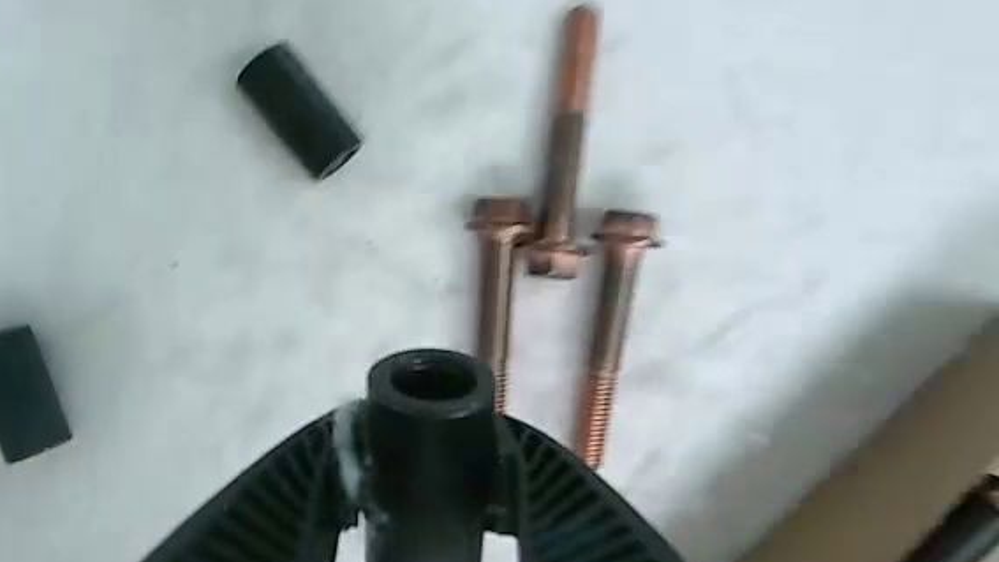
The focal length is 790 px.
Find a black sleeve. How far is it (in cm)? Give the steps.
Pixel: (432, 501)
Opposite edges: (344, 494), (500, 466)
Size in pixels = √((500 - 344)² + (494 - 466)²) = 158 px
Actual size ≈ 2.3 cm
Depth = focal length · actual size / size in pixels = 790 · 2.3 / 158 = 11.5 cm
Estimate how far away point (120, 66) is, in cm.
20.2
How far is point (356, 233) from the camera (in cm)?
21.3
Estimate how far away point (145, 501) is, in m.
0.22
